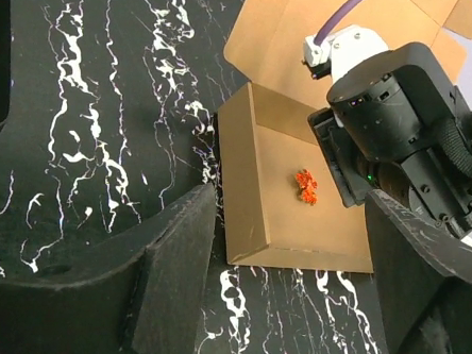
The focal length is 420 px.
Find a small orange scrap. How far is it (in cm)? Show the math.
Location: (304, 179)
Opposite edges: (303, 169), (312, 205)
Apparent span = √((312 - 303)² + (205 - 169)²) = 37 px
Physical span ≈ 4.7 cm
Distance = focal length × physical span / apparent span = 420 × 4.7 / 37 = 53.4 cm
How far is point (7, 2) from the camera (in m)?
0.361
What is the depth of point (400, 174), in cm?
27.3
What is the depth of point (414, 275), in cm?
8.6
